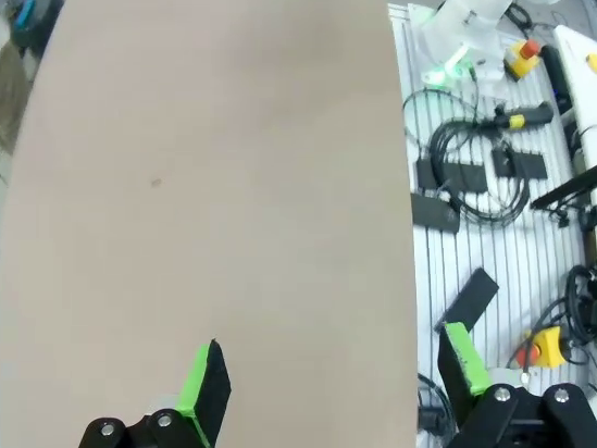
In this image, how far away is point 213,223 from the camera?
0.500 meters

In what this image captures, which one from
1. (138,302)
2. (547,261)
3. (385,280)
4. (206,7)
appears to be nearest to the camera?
(138,302)

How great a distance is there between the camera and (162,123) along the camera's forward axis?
52.2 centimetres

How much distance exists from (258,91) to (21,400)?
56.0cm

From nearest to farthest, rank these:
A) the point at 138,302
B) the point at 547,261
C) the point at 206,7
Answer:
the point at 138,302, the point at 206,7, the point at 547,261

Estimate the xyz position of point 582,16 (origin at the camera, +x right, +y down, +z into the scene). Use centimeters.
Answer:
(215.7, -157.3, 212.4)

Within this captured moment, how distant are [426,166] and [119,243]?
1.810 ft

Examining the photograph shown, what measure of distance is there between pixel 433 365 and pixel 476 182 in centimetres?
36.1

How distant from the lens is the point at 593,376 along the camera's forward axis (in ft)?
2.094

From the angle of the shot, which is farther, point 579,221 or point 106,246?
point 579,221

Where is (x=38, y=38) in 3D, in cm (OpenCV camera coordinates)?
(-95.1, -68.4, 110.8)

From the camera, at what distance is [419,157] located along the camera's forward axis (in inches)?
28.75

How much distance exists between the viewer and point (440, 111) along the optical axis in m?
0.767

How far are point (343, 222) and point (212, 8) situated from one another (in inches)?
16.36

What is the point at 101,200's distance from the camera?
48.6cm

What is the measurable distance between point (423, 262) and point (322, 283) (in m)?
0.269

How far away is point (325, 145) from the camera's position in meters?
0.548

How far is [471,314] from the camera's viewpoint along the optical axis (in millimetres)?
656

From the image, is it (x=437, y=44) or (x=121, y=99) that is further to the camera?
(x=437, y=44)

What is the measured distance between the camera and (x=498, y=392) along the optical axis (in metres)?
0.090

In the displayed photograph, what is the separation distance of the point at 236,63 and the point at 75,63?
0.266 meters

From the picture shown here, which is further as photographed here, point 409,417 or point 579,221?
point 579,221

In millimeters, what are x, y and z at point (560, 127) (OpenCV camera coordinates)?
(654, -241, 812)
